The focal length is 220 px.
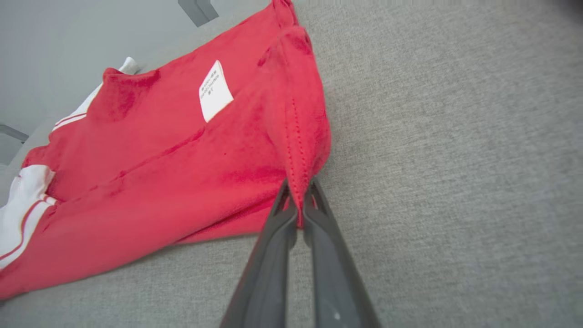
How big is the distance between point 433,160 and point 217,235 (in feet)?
0.419

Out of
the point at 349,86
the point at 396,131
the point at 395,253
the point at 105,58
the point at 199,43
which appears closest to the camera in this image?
the point at 395,253

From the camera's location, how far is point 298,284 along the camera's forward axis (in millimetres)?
113

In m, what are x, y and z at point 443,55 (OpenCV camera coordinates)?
(0.093, -0.066, 0.136)

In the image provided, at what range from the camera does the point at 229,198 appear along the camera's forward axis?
0.135 m

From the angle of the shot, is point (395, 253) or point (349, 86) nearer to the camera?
point (395, 253)

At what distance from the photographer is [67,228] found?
6.82 inches

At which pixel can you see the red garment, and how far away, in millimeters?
(205, 155), 156 millimeters

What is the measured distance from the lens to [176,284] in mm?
139

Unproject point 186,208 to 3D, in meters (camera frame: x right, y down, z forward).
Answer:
(-0.067, 0.029, 0.142)

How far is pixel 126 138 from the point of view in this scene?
220 mm

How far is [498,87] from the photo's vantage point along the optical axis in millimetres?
116

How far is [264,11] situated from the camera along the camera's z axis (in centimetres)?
22.9

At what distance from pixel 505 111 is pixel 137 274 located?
0.243m

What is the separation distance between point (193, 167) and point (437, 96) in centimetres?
16.1

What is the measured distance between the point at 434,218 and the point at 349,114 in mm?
74

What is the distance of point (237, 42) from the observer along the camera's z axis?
22.1 cm

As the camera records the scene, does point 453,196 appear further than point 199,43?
No
